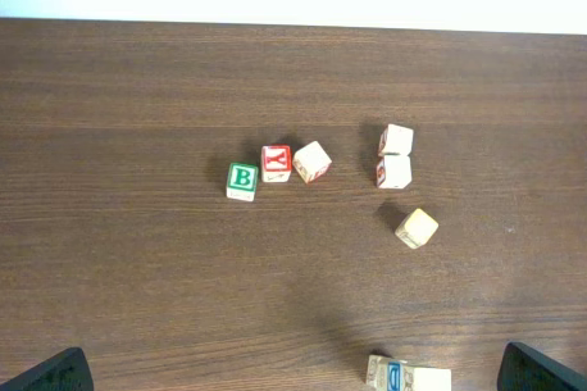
- Would the gripper have to move left or right to meet the red-lettered pale wooden cube at (276, 154)? Use a full sentence.
- The red-lettered pale wooden cube at (276, 154) lies to the gripper's left.
- Quick check: fingertips to the red-lettered pale wooden cube at (276, 154), along the approach axis, how far? (in centimeters) Use a full sentence.
- Projected onto the approach axis, the distance from the fingertips to the red-lettered pale wooden cube at (276, 154) comes to 37.1 cm.
